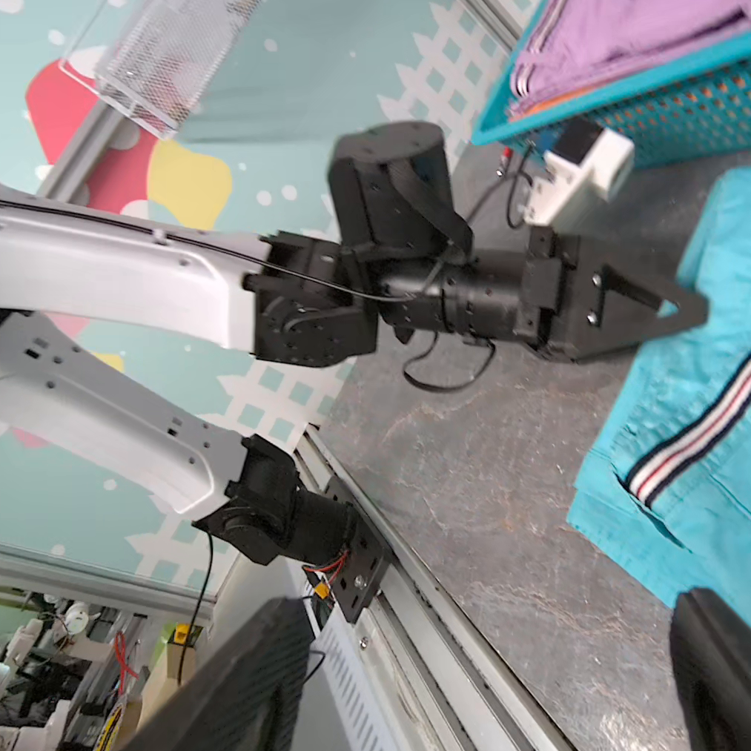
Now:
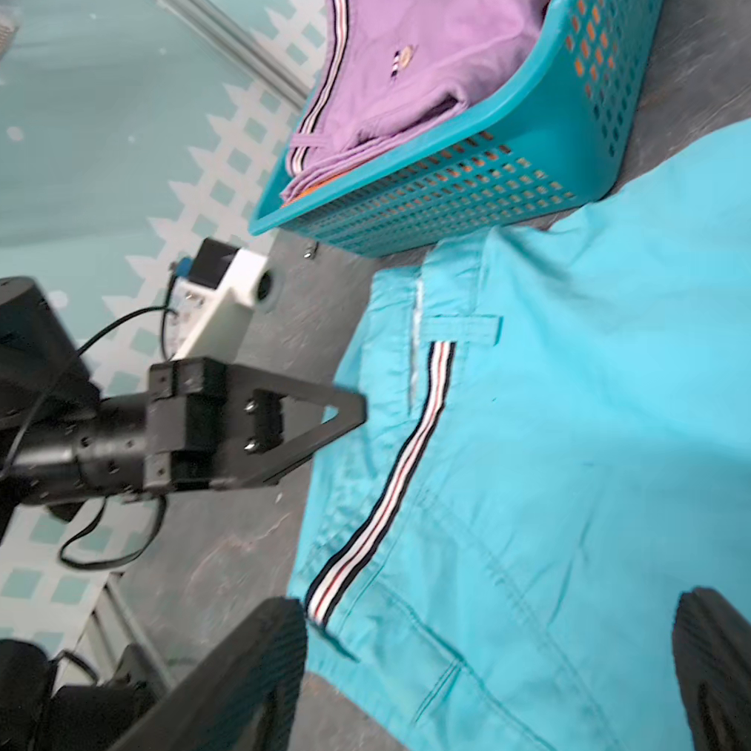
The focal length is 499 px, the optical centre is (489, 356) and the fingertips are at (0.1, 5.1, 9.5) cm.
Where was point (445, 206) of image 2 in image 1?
[680, 127]
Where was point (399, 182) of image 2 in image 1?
[646, 99]
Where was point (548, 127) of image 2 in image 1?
out of view
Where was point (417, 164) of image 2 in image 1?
[678, 83]
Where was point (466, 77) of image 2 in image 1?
out of view
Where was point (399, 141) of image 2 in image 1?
[664, 59]
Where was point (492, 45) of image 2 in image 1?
out of view
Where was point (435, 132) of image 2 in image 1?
[717, 49]
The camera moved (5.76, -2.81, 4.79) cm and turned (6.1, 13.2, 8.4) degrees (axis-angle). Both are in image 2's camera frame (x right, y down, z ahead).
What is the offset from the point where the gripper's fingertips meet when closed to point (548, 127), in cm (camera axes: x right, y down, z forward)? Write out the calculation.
Same point in image 1: out of view, so can't triangulate
Estimated depth ≈ 23.9 cm
Right of the camera ≈ 2.8 cm
Down from the camera ≈ -10.3 cm
Offset = (right, down, depth) − fingertips = (2.8, -10.3, 23.9) − (0.1, 5.1, 9.5) = (2.7, -15.4, 14.4) cm
Between the fingers? no
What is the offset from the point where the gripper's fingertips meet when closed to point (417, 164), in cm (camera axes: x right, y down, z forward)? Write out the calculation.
Same point in image 1: (678, 83)
Lens distortion: small
Corrected for the turn = (678, 83) rotated by (-6.1, -13.2, -8.4) degrees = (516, 145)
Parallax in x = 516 − 417 = 99 px
Pixels from centre = 516 − 489 = 27 px
Depth = (focal length × move right − pixels from centre × move ahead) / parallax = (499 × 5.76 − 27 × 4.79) / 99 = (2874.24 − 129.33) / 99 = 2744.91 / 99 = 27.7 cm
Right of the camera ≈ -4.0 cm
Down from the camera ≈ -9.9 cm
Offset = (right, down, depth) − fingertips = (-4.0, -9.9, 27.7) − (0.1, 5.1, 9.5) = (-4.1, -15.0, 18.2) cm
Between the fingers? no
